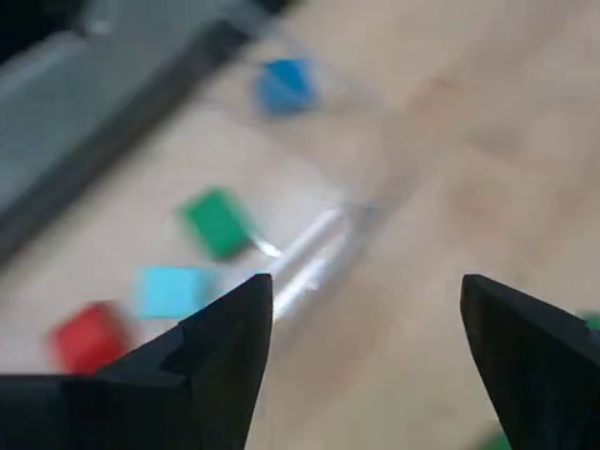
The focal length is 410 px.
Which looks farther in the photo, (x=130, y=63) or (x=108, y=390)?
(x=130, y=63)

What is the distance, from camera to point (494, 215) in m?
0.259

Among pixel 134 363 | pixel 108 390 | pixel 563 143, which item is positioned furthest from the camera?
pixel 563 143

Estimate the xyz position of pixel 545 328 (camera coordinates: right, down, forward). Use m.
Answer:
(0.044, 0.019, 0.069)

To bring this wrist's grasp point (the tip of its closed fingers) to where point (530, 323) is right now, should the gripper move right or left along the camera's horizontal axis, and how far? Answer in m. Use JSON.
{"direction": "right", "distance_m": 0.025}

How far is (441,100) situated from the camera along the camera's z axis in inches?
11.00

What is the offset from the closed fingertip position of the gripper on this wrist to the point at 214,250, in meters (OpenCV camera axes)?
(-0.068, -0.005, 0.133)

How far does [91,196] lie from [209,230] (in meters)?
0.094

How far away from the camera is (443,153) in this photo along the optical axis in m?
0.271

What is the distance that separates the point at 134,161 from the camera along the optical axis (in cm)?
28.2

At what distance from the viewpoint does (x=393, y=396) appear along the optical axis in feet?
0.785

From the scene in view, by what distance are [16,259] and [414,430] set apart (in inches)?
10.69

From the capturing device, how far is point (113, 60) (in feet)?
0.935

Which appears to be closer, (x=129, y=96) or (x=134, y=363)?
(x=134, y=363)

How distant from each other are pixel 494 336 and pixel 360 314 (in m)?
0.168

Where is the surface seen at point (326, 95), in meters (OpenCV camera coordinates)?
(0.019, -0.091, 0.285)

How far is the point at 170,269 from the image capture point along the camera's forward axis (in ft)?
0.794

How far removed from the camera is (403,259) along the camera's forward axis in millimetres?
257

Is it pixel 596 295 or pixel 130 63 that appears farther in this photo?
pixel 130 63

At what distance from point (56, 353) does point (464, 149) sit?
0.282 metres

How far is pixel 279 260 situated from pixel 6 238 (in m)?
0.168

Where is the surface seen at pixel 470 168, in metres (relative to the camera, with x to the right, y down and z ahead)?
(0.116, -0.039, 0.268)

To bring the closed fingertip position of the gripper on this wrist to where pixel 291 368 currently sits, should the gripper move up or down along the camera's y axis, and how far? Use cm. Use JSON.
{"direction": "down", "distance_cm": 6.7}

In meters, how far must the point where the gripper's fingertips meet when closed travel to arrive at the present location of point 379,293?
0.150

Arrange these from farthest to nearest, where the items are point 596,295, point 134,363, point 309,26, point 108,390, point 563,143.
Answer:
point 309,26
point 563,143
point 596,295
point 134,363
point 108,390

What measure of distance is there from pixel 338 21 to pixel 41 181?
0.228 m

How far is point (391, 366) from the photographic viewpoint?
0.797 feet
